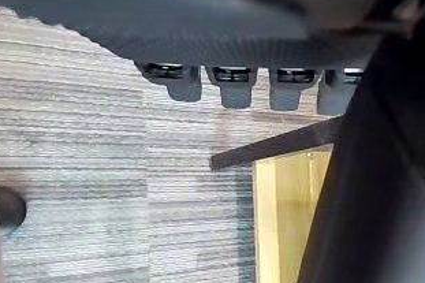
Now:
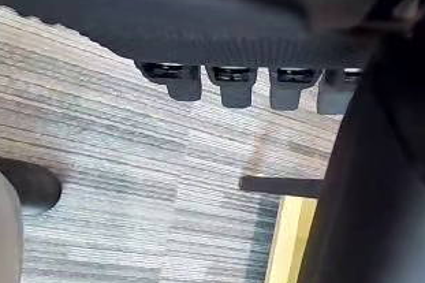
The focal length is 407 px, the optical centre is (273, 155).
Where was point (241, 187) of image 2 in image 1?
[212, 168]
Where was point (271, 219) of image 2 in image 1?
[249, 193]
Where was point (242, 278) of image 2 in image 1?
[235, 257]
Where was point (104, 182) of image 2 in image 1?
[69, 192]
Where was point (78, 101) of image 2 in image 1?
[21, 115]
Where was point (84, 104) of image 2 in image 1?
[27, 117]
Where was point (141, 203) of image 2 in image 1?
[112, 204]
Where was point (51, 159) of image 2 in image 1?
[6, 179]
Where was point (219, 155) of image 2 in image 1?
[182, 140]
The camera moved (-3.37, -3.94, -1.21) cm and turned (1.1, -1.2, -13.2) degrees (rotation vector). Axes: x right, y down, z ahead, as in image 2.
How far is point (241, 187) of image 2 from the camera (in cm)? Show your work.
Same point in image 1: (212, 168)
Lens distortion: small
Corrected for the turn = (212, 168) rotated by (-1.1, 1.2, 13.2) degrees = (218, 162)
Parallax in y = 162 - 187 = -25 px
Pixels from centre = 162 - 155 = 7 px
Depth = (focal length * move down - pixels from centre * move ahead) / parallax = (407 * (-3.94) - 7 * (-1.21)) / (-25) = (-1603.58 - (-8.47)) / (-25) = -1595.11 / (-25) = 63.8 cm
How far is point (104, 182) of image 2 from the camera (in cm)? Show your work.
Same point in image 1: (69, 192)
Lens distortion: small
Corrected for the turn = (69, 192) rotated by (-1.1, 1.2, 13.2) degrees = (75, 153)
Parallax in x = 75 - 104 = -29 px
Pixels from centre = 75 - 273 = -198 px
Depth = (focal length * move right - pixels from centre * move ahead) / parallax = (407 * (-3.37) - (-198) * (-1.21)) / (-29) = (-1371.59 - 239.58) / (-29) = -1611.17 / (-29) = 55.6 cm
